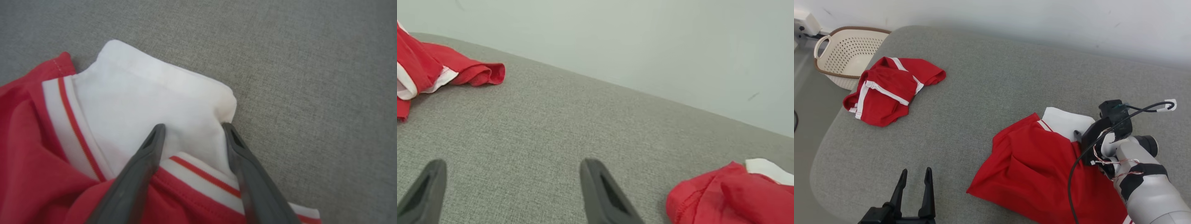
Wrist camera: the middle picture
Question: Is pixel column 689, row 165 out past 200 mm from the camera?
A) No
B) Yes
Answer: B)

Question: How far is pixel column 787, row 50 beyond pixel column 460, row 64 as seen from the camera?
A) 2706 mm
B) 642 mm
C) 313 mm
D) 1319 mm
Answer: C)

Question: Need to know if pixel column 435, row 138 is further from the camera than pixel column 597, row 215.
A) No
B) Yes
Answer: B)

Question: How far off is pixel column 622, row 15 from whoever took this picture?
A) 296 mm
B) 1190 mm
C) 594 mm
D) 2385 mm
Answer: C)

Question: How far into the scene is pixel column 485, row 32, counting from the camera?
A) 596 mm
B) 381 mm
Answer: A)

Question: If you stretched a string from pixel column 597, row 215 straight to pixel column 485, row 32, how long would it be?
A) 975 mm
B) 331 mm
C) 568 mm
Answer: C)

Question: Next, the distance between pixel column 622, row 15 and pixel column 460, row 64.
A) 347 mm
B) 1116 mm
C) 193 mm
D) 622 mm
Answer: A)

